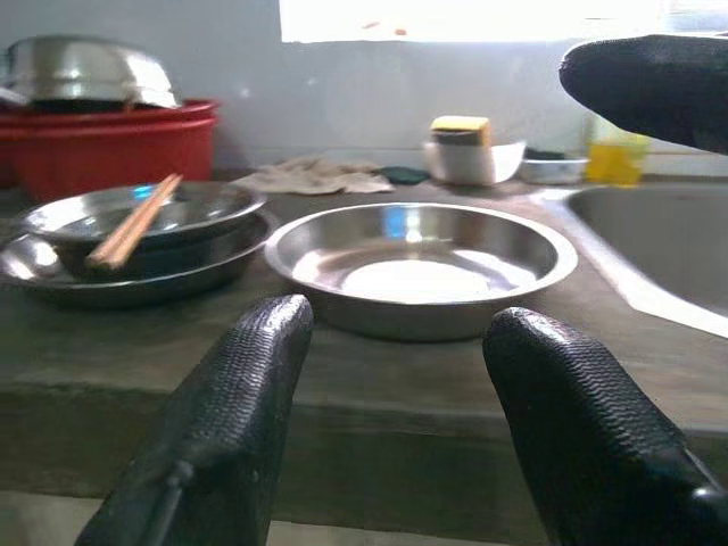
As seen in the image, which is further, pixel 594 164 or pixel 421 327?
pixel 594 164

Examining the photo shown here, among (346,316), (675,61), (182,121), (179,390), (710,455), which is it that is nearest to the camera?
(179,390)

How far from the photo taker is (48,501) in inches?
10.02

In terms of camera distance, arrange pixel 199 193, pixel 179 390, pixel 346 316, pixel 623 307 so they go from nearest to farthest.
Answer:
pixel 179 390
pixel 346 316
pixel 623 307
pixel 199 193

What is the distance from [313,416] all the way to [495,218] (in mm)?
216

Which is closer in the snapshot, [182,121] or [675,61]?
[675,61]

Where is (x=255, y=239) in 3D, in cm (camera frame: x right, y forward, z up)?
(-8.0, 32.2, 2.2)

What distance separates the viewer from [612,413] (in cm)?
6.3

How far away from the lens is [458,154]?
59.3 centimetres

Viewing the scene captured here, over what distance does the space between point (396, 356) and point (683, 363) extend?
14.0 centimetres

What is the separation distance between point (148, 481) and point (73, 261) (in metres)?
0.261

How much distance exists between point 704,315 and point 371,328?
19.7cm

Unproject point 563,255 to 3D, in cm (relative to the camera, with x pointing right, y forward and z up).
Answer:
(11.4, 27.2, 0.9)

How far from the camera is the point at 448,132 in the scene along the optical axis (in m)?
0.586

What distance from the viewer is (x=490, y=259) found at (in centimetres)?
34.1

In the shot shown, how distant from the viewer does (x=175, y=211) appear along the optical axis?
366 millimetres

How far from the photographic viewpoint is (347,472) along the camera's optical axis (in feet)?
0.695

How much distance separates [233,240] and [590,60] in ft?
0.747

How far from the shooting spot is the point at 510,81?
0.664 metres

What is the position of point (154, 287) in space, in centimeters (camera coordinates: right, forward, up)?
(-12.4, 26.5, -1.0)

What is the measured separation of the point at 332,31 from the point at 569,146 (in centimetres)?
45.4

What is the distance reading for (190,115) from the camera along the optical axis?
0.548 meters

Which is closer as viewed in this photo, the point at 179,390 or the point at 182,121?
the point at 179,390
